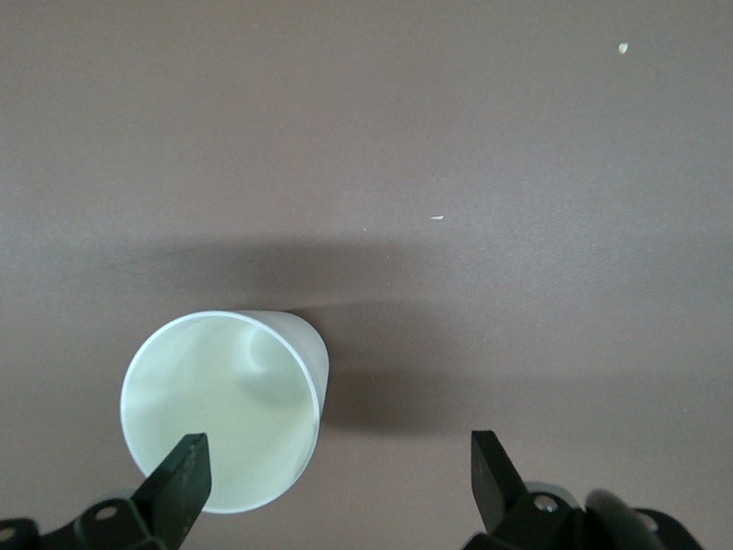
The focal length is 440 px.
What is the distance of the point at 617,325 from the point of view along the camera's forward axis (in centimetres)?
23.0

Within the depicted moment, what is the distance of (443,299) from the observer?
236 millimetres

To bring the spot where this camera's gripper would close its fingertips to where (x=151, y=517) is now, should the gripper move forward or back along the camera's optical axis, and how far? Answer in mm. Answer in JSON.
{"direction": "back", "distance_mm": 52}

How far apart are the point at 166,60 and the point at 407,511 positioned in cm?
28.2

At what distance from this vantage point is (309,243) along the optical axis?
241mm

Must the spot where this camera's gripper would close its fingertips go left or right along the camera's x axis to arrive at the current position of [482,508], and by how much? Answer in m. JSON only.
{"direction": "right", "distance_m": 0.045}

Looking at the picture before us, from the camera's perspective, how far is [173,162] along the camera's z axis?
24.4cm

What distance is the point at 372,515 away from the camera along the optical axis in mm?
245

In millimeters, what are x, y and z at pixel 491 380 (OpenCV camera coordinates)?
(65, 56, 236)

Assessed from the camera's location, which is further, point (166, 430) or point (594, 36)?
point (594, 36)

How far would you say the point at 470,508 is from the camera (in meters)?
0.24

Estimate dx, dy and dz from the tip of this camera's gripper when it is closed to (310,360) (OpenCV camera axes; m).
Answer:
(-0.014, -0.025, 0.021)

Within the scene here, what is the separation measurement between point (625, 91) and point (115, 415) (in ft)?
1.08

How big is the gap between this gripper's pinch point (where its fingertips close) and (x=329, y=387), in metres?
0.08

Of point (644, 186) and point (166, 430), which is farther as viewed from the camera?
point (644, 186)

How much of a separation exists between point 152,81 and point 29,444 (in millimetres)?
223

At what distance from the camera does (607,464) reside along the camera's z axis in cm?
23.3

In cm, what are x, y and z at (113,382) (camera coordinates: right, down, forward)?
(-14.7, 6.1, 25.4)

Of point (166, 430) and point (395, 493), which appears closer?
point (166, 430)

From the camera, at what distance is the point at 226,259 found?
24.5 cm

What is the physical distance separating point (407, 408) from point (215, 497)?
0.353 feet

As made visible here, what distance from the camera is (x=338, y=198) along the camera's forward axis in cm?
23.8

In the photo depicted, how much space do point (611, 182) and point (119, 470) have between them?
31.6cm

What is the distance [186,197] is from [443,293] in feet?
0.49

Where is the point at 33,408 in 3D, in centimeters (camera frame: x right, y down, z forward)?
(-19.7, 7.7, 25.8)
